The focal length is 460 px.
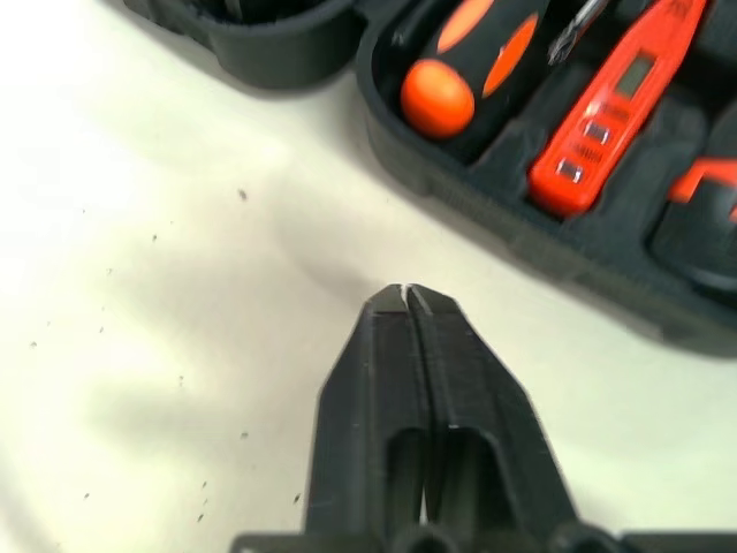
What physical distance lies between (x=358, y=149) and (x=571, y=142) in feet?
0.201

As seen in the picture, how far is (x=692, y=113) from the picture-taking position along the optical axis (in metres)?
0.127

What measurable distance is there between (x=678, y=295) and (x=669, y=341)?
25 millimetres

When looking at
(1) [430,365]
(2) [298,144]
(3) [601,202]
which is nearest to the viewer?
(1) [430,365]

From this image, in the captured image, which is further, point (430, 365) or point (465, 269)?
point (465, 269)

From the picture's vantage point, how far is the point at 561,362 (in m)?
0.121

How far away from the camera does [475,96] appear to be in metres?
0.123

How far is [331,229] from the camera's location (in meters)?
0.135

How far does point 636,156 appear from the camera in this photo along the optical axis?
0.120m

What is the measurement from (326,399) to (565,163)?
0.089m

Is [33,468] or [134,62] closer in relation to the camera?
[33,468]

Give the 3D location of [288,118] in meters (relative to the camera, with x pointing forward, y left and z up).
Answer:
(0.145, 0.025, 0.051)

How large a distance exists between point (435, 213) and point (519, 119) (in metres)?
0.035

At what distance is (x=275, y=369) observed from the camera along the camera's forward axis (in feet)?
0.410

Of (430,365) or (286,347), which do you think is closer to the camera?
(430,365)

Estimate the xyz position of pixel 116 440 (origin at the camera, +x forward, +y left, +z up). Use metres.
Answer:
(0.120, 0.067, -0.044)

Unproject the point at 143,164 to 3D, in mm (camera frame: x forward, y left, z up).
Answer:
(143, 70, 35)

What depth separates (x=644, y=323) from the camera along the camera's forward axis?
0.122m

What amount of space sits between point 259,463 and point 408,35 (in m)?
0.124

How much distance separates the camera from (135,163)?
143 mm

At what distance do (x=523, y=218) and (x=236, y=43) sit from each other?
9.2 centimetres

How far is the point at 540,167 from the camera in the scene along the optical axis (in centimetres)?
11.6

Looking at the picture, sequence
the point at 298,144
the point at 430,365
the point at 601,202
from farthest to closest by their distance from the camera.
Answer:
the point at 298,144
the point at 601,202
the point at 430,365
